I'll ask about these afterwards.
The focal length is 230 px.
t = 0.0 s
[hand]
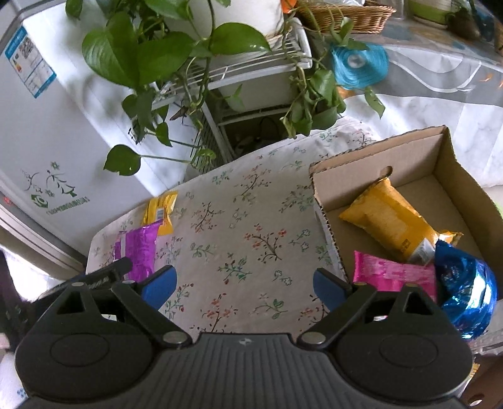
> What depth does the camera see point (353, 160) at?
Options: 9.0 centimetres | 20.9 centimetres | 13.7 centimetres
20.9 centimetres
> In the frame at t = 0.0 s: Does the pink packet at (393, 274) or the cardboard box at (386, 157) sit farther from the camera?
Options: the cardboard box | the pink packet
the cardboard box
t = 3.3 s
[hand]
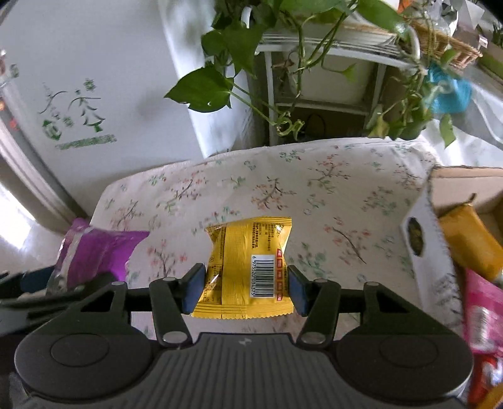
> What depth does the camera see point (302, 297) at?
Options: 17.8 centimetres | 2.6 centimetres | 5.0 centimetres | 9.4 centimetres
9.4 centimetres
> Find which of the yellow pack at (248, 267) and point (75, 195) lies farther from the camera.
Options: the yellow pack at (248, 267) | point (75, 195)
point (75, 195)
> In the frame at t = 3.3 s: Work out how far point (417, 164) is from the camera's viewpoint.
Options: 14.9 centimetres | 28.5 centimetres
28.5 centimetres
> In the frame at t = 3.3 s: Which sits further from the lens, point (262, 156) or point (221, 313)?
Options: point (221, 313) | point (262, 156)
point (262, 156)
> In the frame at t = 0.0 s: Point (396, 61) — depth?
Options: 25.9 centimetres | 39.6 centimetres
25.9 centimetres
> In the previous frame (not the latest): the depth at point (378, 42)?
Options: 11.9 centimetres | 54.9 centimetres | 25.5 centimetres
25.5 centimetres
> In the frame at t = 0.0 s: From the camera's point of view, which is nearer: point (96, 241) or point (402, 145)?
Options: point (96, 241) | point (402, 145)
point (402, 145)
